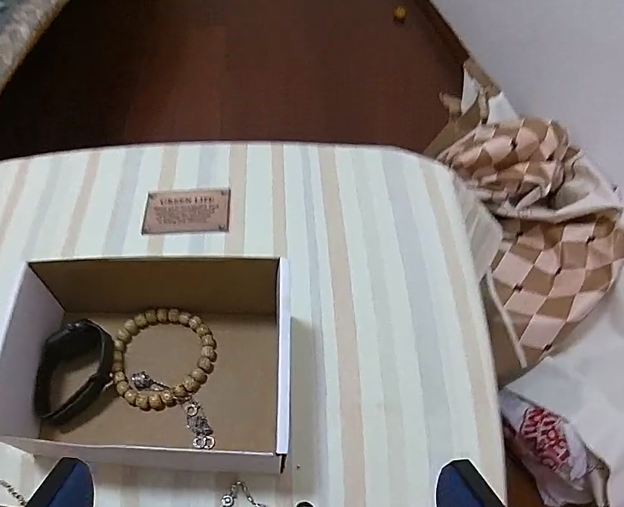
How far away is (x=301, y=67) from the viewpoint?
131.5 cm

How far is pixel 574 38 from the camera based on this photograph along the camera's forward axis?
793mm

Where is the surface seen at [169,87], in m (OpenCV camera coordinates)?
(-0.390, -0.487, 1.236)

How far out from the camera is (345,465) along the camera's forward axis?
0.920ft

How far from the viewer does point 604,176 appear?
770 mm

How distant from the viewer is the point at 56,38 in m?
1.45

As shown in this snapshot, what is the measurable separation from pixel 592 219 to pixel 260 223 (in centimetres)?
57.7

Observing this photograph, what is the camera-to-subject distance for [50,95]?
1224 millimetres

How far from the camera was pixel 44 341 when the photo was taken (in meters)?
0.29

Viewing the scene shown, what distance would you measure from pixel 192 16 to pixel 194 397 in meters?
1.59

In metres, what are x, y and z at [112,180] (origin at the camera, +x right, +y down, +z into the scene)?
(-0.185, -0.074, 0.411)

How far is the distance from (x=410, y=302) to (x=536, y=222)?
49.7 cm

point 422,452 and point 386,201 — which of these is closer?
point 422,452

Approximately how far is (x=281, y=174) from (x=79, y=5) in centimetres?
183.7

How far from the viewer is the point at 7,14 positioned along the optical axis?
638 mm

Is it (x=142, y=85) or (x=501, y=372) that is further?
(x=142, y=85)

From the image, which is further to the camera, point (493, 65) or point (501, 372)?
point (493, 65)

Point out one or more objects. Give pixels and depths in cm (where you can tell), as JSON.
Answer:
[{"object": "wooden bead bracelet", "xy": [166, 367]}, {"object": "small silver chain", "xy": [196, 420]}, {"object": "open cardboard box", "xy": [284, 352], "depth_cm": 24.8}, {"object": "brown plaque", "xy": [189, 209], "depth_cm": 39.4}, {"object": "black band", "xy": [72, 371]}]
